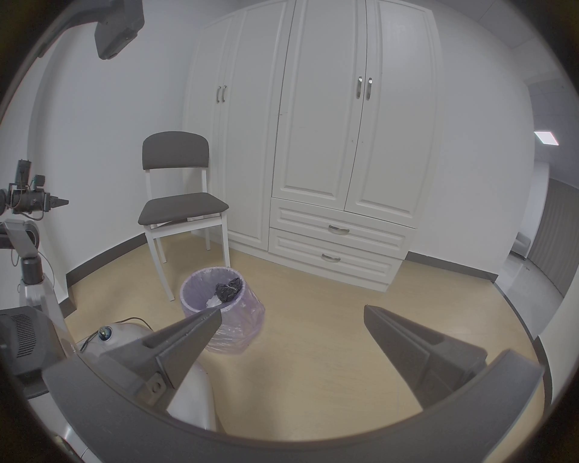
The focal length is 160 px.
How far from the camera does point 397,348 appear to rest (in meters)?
0.054

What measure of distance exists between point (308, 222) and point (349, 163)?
0.367 meters

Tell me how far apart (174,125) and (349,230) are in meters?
1.574

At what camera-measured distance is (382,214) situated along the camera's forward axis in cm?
69.8

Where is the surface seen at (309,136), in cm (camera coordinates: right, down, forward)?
(9.6, -45.9, 68.0)

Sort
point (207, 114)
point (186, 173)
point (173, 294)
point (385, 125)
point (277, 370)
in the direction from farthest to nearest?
point (186, 173), point (207, 114), point (173, 294), point (385, 125), point (277, 370)

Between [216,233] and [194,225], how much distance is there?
560 millimetres

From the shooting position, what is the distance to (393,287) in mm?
902

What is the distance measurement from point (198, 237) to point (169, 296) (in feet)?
2.240

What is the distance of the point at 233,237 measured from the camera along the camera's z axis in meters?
1.083

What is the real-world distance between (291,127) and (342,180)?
0.364 metres

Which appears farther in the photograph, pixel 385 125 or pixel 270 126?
pixel 270 126

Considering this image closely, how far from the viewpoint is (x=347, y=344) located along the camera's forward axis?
21.95 inches

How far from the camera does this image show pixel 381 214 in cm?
69.9

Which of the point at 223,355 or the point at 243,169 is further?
the point at 243,169

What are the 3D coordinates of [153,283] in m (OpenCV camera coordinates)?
(-0.777, 0.297, 0.696)

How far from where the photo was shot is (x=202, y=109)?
0.786 m

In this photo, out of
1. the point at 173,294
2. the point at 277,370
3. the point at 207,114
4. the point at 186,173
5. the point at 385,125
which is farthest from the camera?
the point at 186,173

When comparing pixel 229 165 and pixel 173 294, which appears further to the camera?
pixel 229 165

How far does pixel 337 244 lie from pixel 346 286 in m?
0.293

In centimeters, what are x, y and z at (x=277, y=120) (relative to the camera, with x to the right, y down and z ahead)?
(-5.8, -56.7, 69.1)

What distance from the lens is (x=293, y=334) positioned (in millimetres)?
598

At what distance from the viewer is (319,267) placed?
94.1 cm
